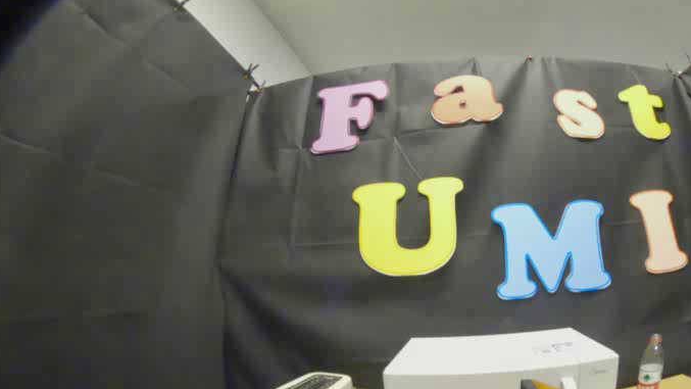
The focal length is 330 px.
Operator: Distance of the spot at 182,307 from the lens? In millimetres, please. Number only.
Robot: 895
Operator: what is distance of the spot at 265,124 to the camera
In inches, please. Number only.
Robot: 54.1
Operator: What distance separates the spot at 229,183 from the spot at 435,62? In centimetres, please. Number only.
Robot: 100.7
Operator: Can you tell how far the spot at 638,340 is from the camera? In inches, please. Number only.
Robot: 22.6
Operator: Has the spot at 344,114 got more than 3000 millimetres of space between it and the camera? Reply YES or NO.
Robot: NO
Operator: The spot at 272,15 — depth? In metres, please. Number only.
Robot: 2.432
